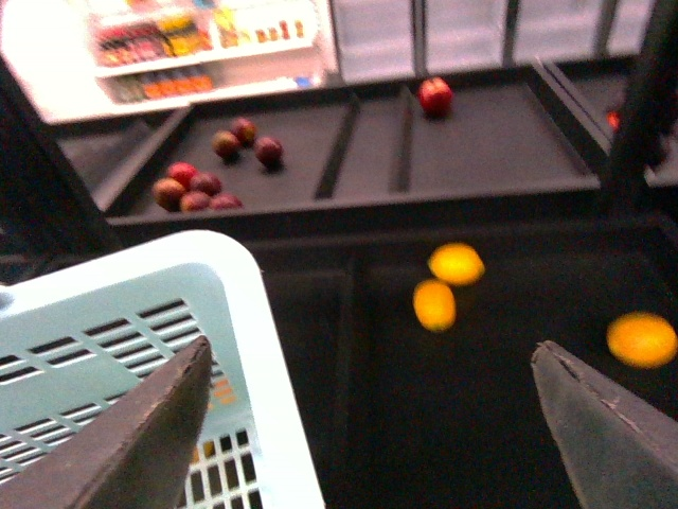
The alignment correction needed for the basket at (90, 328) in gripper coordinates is 14 cm left and 8 cm down.
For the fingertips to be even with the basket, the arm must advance 10 cm.
